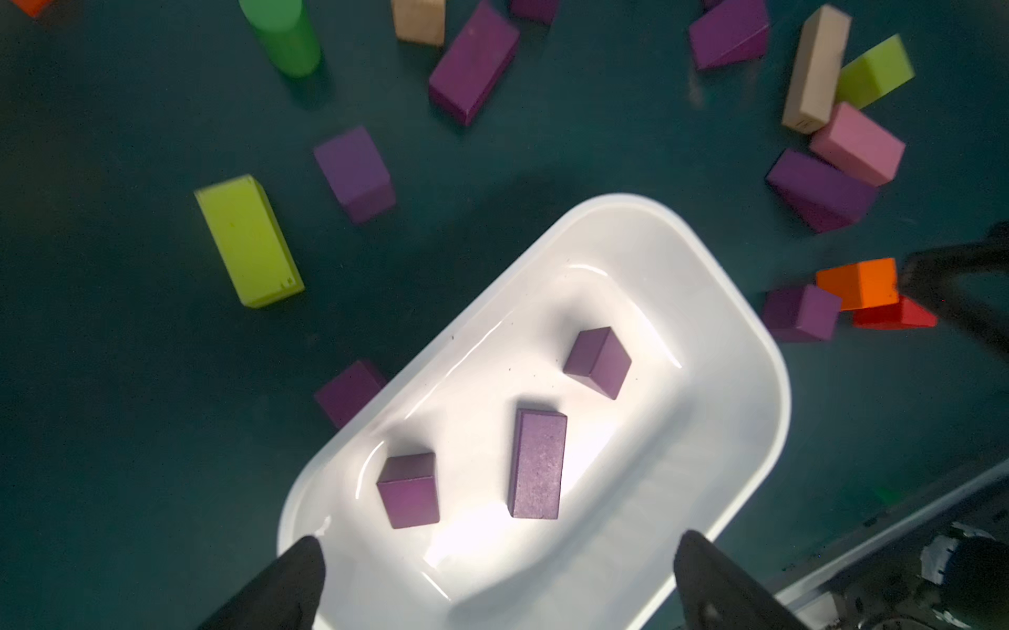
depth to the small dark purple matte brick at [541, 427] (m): 0.21
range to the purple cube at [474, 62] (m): 0.21
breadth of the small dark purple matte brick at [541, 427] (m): 0.03
